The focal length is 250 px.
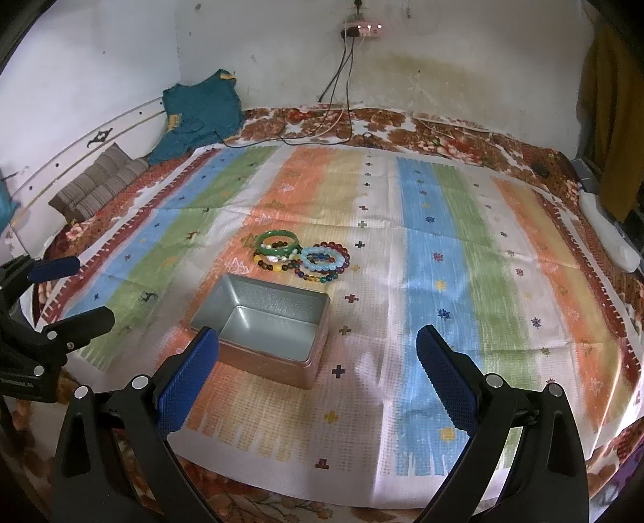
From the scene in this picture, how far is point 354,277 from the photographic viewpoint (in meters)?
0.382

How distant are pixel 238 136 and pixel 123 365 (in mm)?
924

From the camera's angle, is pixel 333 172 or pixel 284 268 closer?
pixel 284 268

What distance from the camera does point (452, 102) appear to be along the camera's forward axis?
81.0 cm

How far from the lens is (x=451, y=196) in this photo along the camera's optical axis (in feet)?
1.828

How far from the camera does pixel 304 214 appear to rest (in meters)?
0.497

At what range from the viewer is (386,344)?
0.951 ft

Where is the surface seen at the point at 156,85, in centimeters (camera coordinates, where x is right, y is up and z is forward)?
(-83.5, 89.2, 81.0)

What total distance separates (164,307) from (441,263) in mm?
459

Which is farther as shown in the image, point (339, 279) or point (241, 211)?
point (241, 211)

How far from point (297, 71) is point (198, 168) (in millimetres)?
662

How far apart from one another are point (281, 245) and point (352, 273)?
13.8 centimetres

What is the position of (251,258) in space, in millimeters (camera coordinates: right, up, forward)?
(-120, 6, 416)

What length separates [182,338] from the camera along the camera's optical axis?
29.0 cm

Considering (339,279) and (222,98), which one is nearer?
(339,279)

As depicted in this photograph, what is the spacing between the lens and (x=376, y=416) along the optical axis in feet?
0.710

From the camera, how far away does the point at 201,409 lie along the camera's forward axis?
222 mm

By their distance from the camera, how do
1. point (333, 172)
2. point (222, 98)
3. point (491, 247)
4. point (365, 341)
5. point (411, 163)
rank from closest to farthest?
1. point (365, 341)
2. point (491, 247)
3. point (333, 172)
4. point (411, 163)
5. point (222, 98)

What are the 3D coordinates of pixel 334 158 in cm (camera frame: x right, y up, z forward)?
(3.6, 30.4, 69.2)

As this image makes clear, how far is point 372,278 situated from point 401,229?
0.448ft

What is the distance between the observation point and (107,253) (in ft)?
1.357

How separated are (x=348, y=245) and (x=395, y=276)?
100 millimetres

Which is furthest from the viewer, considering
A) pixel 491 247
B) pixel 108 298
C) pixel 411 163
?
pixel 411 163
